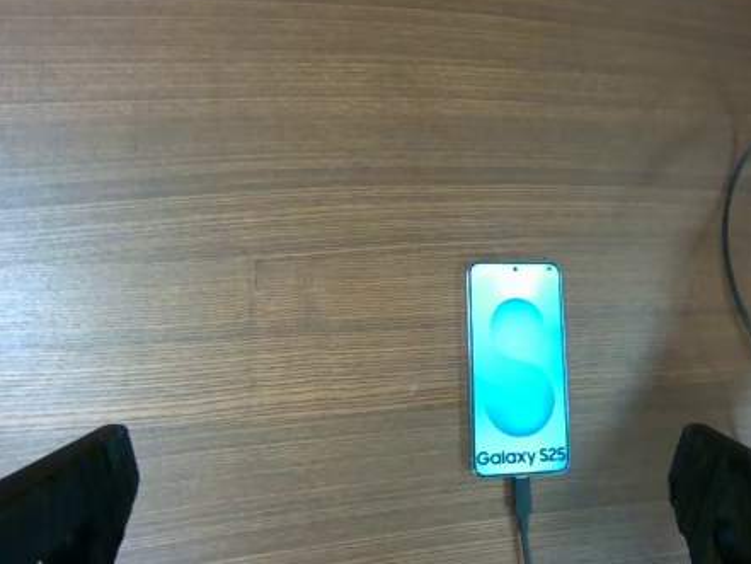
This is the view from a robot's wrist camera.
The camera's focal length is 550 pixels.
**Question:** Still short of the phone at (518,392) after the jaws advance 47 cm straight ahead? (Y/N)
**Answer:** N

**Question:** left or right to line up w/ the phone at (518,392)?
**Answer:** Right, as far as I can tell.

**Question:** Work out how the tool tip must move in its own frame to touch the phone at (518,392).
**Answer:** Move the gripper 7.6 cm to the right, 17.9 cm down and 23.2 cm forward.

